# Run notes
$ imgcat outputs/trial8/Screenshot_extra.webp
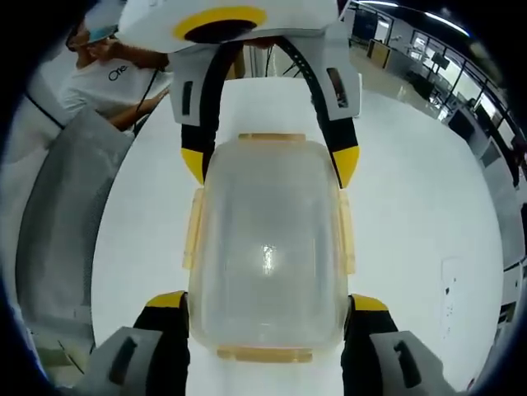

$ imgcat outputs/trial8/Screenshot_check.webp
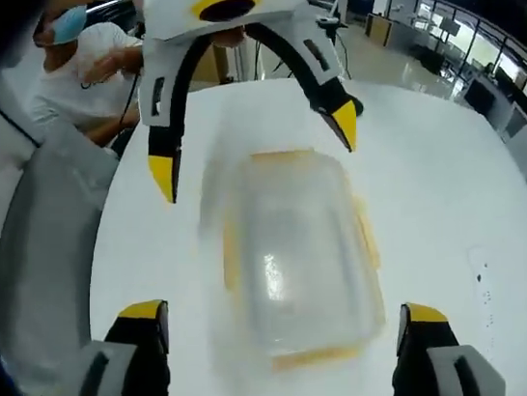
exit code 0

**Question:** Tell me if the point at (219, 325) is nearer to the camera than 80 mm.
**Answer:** No.

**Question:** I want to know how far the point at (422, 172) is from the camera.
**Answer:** Approximately 261 mm.

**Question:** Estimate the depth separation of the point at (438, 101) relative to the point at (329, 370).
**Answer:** Close to 247 mm.

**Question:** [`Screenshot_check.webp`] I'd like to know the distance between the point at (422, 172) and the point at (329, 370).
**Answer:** Around 320 mm, point to point.

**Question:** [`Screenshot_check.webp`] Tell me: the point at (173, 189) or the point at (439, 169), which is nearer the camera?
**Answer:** It's the point at (173, 189).

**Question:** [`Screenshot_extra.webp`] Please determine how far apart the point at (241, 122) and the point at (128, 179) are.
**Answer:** approx 226 mm

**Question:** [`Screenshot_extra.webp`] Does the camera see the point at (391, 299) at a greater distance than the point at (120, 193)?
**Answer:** No.

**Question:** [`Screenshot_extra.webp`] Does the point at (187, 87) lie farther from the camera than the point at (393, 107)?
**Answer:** No.

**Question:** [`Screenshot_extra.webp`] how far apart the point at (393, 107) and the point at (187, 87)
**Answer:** It's about 498 mm.

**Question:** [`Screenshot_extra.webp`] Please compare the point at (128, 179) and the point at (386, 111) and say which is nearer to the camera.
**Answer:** The closer one is the point at (128, 179).

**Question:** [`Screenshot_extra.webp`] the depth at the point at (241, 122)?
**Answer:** It's roughly 268 mm from the lens.

